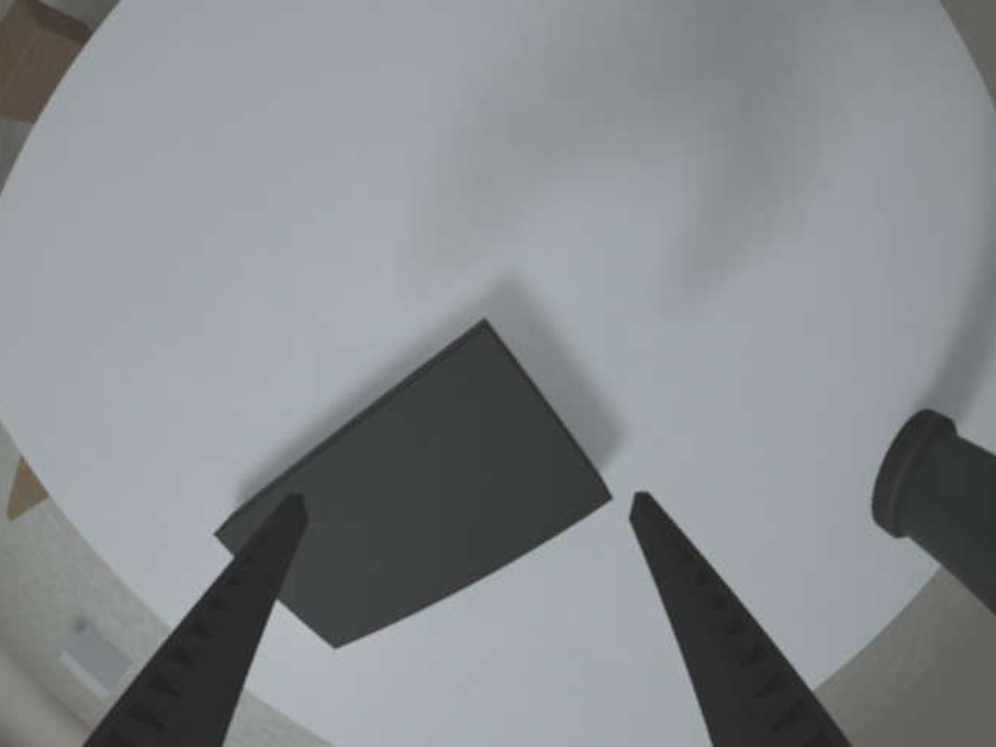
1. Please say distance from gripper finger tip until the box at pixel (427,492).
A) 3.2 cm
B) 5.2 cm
B) 5.2 cm
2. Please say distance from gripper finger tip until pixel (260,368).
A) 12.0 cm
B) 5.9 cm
A) 12.0 cm
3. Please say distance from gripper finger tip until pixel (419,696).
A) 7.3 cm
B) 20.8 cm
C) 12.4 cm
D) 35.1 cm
B) 20.8 cm
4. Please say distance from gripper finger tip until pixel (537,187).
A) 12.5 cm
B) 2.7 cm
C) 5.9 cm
A) 12.5 cm
